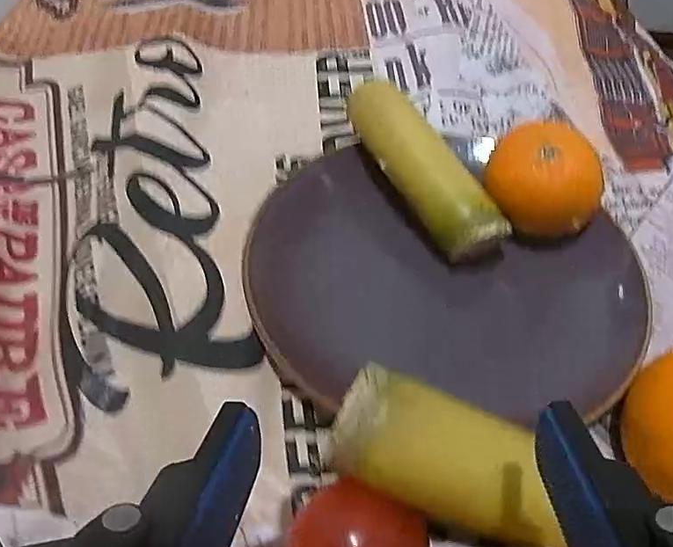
What's the camera's distance to the red tomato at (354, 545)?
Answer: It's roughly 14.9 cm from the lens.
Tell me: the point at (468, 495) or the point at (54, 266), which is nearer the camera?
Answer: The point at (468, 495), by the look of it.
Let me know the depth of the point at (596, 130).
Answer: Its depth is about 33.7 cm.
What's the depth of the dark purple plate at (401, 286) in this frame?
Answer: It's 25.5 cm away.
From the camera, how far is the printed newspaper-style cloth at (49, 232)?
Answer: I'd estimate 28.7 cm.
Give me the range from the camera to the point at (6, 84).
Answer: The camera is 33.7 cm from the point at (6, 84).
